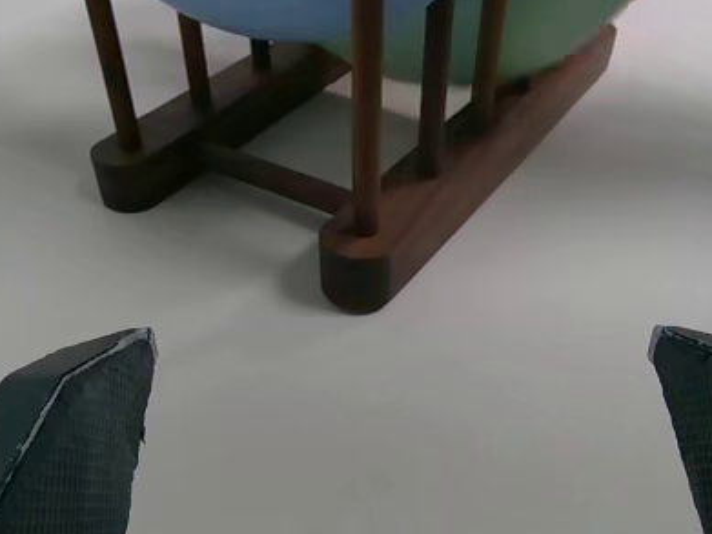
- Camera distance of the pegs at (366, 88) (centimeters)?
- The photo places the pegs at (366, 88) at a depth of 19.1 centimeters.
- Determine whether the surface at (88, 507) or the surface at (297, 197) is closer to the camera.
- Comparing the surface at (88, 507) and the surface at (297, 197), the smaller distance from the camera belongs to the surface at (88, 507).
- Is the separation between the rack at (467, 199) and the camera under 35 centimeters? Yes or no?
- yes
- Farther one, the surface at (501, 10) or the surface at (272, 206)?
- As for the surface at (501, 10) and the surface at (272, 206), the farther away is the surface at (272, 206).
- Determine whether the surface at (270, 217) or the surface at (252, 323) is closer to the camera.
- Between the surface at (270, 217) and the surface at (252, 323), the lens is nearest to the surface at (252, 323).
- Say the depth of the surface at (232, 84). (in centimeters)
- The camera depth at the surface at (232, 84) is 30.0 centimeters.
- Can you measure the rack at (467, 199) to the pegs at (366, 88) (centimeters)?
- Taking depth into account, the rack at (467, 199) and the pegs at (366, 88) are 7.4 centimeters apart.
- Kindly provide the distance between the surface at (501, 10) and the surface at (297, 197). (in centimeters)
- The Euclidean distance from the surface at (501, 10) to the surface at (297, 197) measures 8.9 centimeters.
